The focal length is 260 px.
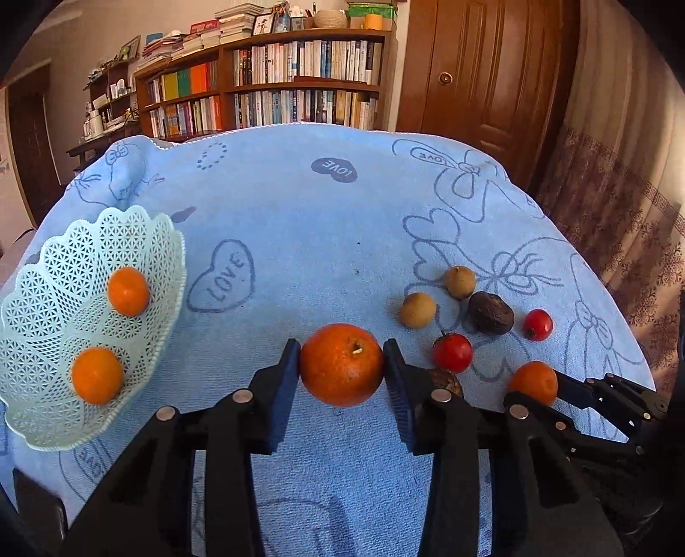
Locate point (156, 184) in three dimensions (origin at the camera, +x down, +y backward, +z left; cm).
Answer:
(-14.2, -30.4, 27.2)

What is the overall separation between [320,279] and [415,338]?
8.8cm

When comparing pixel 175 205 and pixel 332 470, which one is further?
pixel 175 205

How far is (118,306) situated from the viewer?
14.6 centimetres

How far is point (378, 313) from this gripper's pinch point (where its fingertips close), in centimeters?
7.0

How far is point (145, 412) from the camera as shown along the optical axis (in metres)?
0.119

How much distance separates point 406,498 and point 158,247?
249 mm

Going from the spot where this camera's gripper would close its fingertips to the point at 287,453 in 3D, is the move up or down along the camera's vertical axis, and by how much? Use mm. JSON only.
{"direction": "down", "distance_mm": 61}

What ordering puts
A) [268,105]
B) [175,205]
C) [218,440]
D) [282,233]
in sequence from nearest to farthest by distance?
[218,440] < [282,233] < [175,205] < [268,105]

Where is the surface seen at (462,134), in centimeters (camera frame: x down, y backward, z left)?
(-72.2, -105.9, -60.9)

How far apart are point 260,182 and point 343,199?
11.2cm

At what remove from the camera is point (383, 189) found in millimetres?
320

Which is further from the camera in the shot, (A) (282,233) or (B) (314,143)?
(B) (314,143)

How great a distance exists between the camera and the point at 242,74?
0.969 meters

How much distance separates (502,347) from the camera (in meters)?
0.177

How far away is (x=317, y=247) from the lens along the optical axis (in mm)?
237

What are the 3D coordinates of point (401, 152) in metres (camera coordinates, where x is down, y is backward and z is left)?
(-0.231, -0.426, -0.112)

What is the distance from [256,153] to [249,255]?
236 mm

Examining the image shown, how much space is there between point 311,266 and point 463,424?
0.178m

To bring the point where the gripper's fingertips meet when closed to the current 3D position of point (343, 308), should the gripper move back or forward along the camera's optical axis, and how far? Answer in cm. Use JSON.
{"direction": "forward", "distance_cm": 6.4}

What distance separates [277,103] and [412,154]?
3.277 ft

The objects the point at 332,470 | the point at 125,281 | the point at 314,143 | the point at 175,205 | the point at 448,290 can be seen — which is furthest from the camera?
the point at 314,143

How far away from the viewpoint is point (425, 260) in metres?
0.237

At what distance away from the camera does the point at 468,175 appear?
0.361m

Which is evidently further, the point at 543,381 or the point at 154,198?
the point at 154,198

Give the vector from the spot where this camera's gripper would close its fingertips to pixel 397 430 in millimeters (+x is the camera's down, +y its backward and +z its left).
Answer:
(54, -5, -34)

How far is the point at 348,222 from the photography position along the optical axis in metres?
0.265
